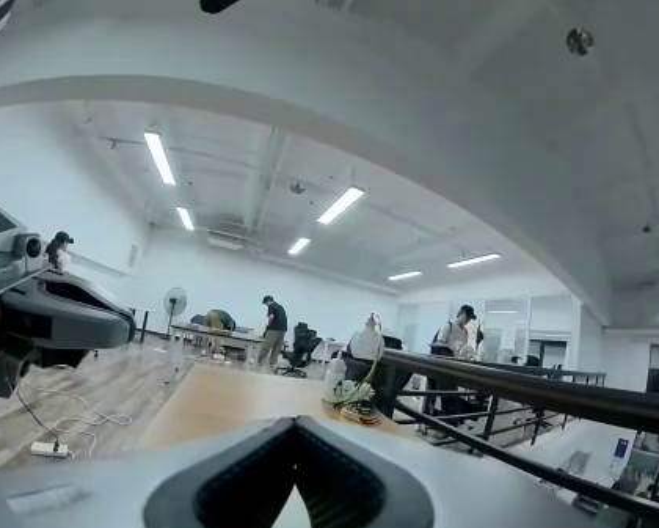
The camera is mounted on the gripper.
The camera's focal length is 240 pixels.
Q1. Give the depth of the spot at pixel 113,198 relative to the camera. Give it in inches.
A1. 142.4 in.

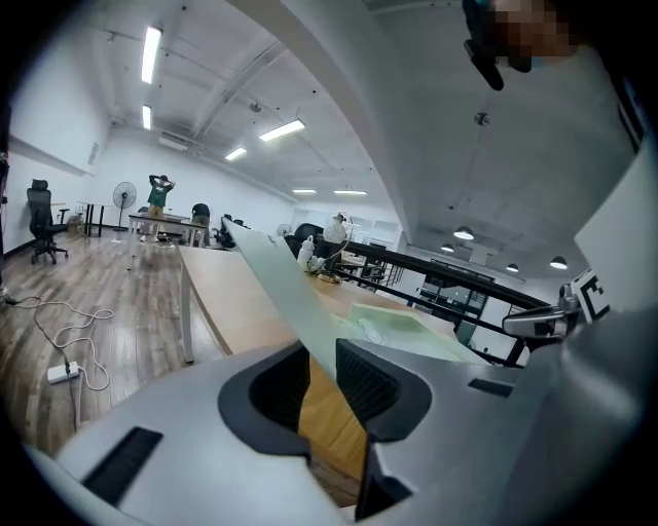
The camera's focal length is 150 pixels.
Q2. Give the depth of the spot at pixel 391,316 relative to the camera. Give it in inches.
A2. 16.7 in.

